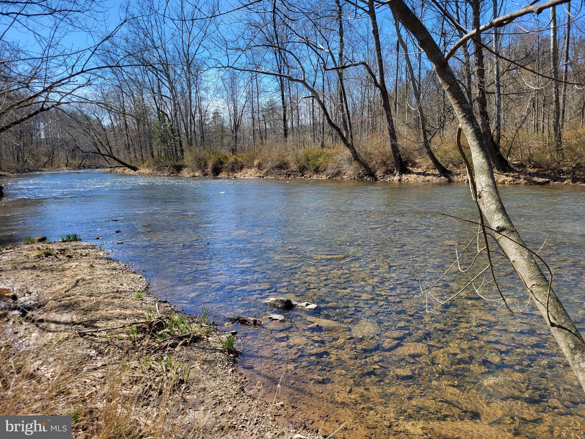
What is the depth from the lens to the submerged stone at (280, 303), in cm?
567.5
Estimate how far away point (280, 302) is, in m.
5.610
